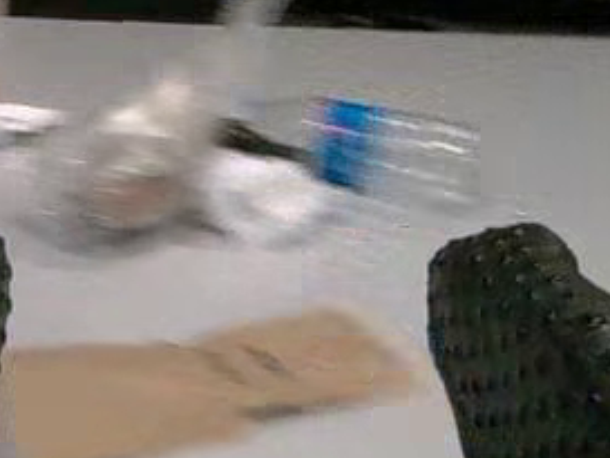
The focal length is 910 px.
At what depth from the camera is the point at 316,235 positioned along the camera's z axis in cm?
48.3

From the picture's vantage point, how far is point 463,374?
102 mm

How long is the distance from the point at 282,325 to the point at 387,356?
0.145ft

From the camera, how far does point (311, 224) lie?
0.48 metres

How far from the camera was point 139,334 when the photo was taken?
0.37 m

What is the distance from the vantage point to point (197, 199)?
45.1cm

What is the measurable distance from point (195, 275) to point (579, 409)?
1.149ft

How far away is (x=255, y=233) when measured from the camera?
45.5 centimetres

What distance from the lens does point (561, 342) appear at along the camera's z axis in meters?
0.08

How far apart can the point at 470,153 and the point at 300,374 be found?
0.706 ft

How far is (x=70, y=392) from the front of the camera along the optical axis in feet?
1.03

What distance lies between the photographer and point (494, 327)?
3.67 inches

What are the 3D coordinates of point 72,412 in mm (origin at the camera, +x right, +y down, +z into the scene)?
(-79, 62, 304)

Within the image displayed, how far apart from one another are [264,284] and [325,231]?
7.4 centimetres

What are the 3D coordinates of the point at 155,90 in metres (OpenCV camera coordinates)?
(-0.076, -0.069, 0.450)

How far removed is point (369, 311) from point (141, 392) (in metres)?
0.13

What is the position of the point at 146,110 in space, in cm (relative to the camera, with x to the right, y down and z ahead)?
(-7.8, -5.8, 43.9)

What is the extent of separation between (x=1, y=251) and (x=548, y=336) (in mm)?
55
